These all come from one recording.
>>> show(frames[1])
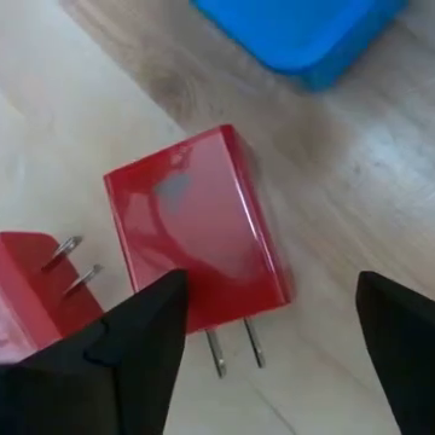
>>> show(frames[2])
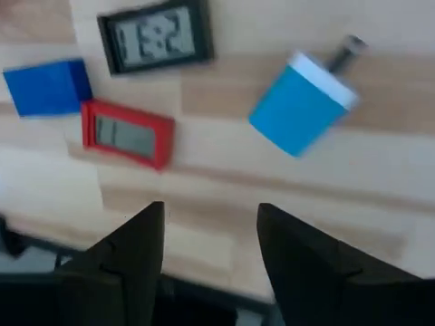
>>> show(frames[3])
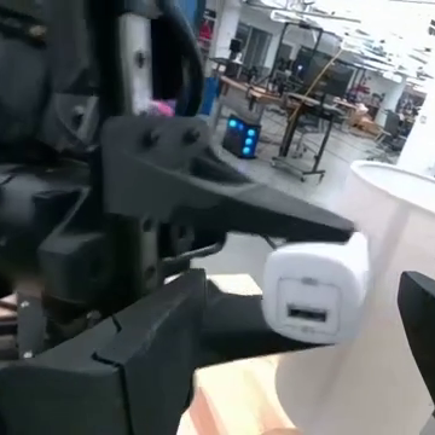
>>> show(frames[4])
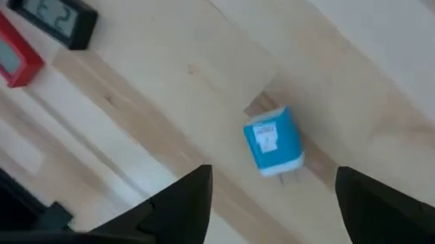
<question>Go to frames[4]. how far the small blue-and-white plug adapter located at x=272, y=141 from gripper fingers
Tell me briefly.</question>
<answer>Roughly 7.6 cm.</answer>
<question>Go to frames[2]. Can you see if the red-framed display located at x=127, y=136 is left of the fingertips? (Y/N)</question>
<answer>Y.</answer>
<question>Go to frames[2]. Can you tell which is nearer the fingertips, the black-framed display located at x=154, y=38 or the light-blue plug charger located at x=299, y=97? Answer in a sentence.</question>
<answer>That's the light-blue plug charger.</answer>
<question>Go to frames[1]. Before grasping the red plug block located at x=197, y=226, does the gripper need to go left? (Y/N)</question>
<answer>Y.</answer>
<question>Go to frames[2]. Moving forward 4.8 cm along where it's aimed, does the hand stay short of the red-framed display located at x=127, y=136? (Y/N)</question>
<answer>Y.</answer>
